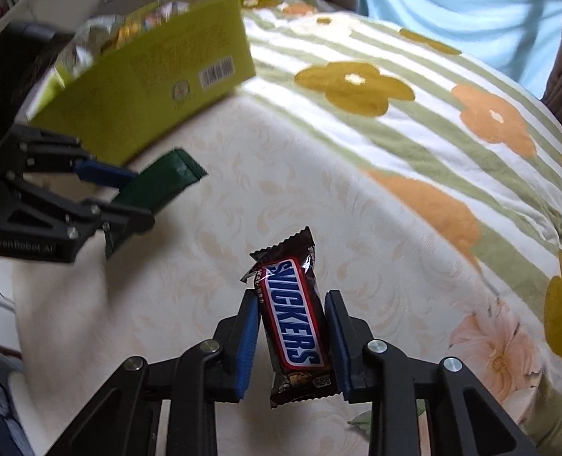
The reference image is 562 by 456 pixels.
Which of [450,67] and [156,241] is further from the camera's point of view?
[450,67]

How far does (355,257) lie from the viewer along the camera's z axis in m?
0.17

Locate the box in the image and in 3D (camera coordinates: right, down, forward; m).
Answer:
(157, 83), at (-0.120, -0.140, 0.197)

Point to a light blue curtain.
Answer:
(457, 3)

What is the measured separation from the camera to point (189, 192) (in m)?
0.21

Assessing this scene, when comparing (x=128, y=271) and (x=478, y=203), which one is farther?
(x=478, y=203)

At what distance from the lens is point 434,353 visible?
0.13 meters

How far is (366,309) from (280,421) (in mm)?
89

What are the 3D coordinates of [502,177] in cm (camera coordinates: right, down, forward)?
(46.7, -11.3, 38.3)

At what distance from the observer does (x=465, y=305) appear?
5.36 inches

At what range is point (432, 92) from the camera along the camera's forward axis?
51.4cm

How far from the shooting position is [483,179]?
0.39 m

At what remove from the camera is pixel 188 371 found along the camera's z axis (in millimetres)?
60

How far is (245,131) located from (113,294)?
191 millimetres

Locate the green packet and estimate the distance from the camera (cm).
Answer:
(161, 187), 16.3 cm

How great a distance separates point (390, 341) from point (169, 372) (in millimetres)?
126

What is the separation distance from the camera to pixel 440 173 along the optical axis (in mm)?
405

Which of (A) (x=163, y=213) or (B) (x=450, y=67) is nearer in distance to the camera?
(A) (x=163, y=213)

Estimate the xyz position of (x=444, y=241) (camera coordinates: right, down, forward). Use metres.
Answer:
(0.124, 0.010, 0.165)

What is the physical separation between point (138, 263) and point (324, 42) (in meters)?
0.87
